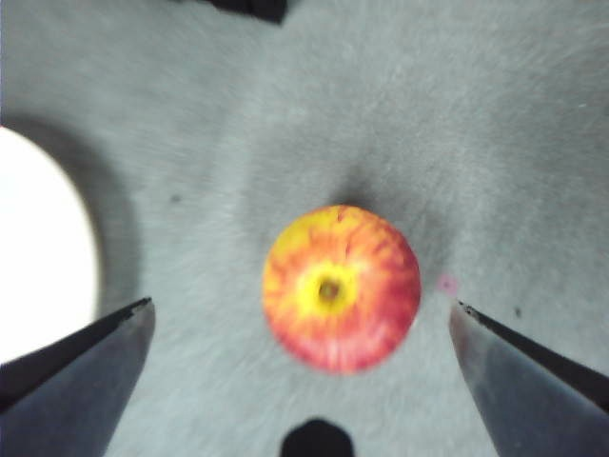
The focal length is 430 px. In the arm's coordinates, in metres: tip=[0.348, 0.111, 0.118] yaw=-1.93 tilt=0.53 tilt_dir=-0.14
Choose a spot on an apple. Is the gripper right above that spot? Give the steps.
Apple: pixel (341, 280)
Spot straight below the gripper: (324, 305)
Gap right in the picture ≈ 0.007 m
Gap up in the picture ≈ 0.010 m
Picture right, in the arm's axes = (cos(yaw), sin(yaw)) = (cos(-1.93), sin(-1.93)) = (-0.352, -0.936)
Picture up, in the arm's axes = (-sin(yaw), cos(yaw)) = (0.936, -0.352)
Move = gap right * picture right + gap up * picture up = 0.007 * (-0.352, -0.936) + 0.010 * (0.936, -0.352) = (0.007, -0.010) m
Goal = tip + move = (0.348, 0.111) + (0.007, -0.010) = (0.355, 0.101) m
Length of the move = sqrt(0.007^2 + (-0.010)^2) = 0.012 m
Lined up (within 0.02 m)? 0.012 < 0.02, so yes
